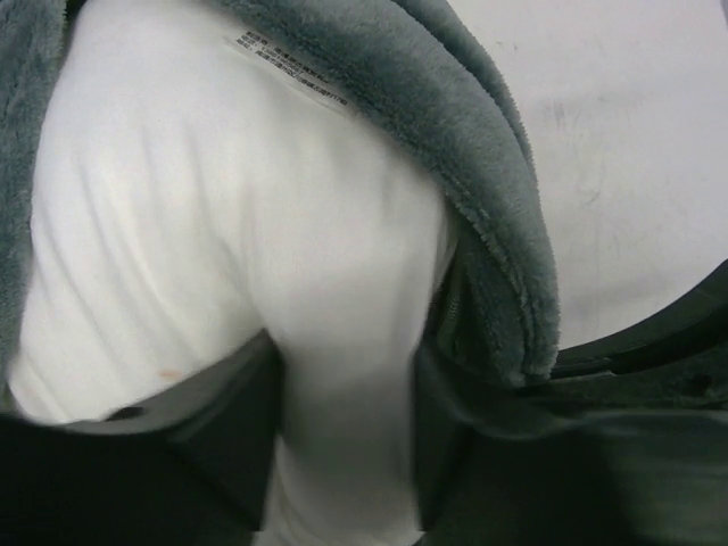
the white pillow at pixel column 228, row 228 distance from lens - 12 cm
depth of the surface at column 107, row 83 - 12 cm
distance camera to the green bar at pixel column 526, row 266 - not found
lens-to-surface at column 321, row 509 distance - 13 cm
